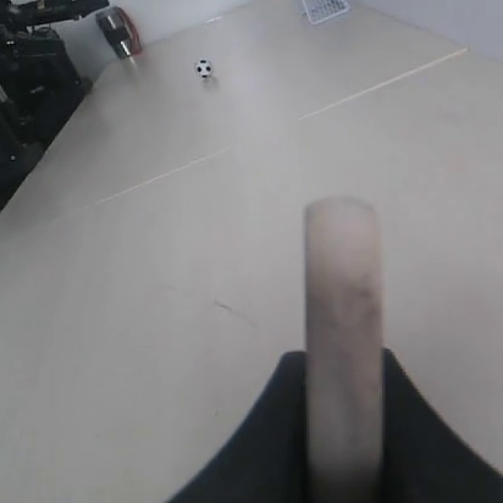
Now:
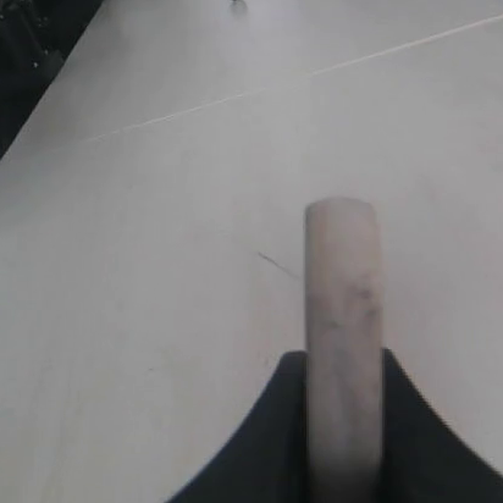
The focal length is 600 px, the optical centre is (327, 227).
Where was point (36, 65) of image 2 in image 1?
[13, 158]
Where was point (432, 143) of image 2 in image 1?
[395, 177]
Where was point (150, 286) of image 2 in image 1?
[108, 354]
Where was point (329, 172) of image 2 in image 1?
[292, 218]
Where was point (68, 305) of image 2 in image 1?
[24, 385]
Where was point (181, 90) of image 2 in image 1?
[152, 163]
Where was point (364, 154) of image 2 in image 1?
[328, 197]
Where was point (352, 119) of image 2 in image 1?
[316, 165]
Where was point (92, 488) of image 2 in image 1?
out of view
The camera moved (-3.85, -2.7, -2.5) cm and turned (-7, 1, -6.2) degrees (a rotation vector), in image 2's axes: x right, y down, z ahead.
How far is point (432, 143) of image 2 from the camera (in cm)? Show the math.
In image 1: (395, 177)
Lens distortion: small
Without the rotation = (395, 177) rotated by (7, -1, 6.2) degrees = (395, 110)
Parallax in x = 395 − 432 = -37 px
Pixels from centre = 395 − 327 = 68 px
Depth = (focal length × move right − pixels from centre × move ahead) ÷ parallax = (600 × (-3.85) − 68 × (-2.5)) ÷ (-37) = (-2310 − (-170)) ÷ (-37) = -2140 ÷ (-37) = 57.8 cm
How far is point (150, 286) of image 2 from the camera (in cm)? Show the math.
In image 1: (108, 354)
Lens distortion: small
Without the rotation = (108, 354) rotated by (7, -1, 6.2) degrees = (91, 255)
Parallax in x = 91 − 150 = -59 px
Pixels from centre = 91 − 327 = -236 px
Depth = (focal length × move right − pixels from centre × move ahead) ÷ parallax = (600 × (-3.85) − (-236) × (-2.5)) ÷ (-59) = (-2310 − 590) ÷ (-59) = -2900 ÷ (-59) = 49.2 cm
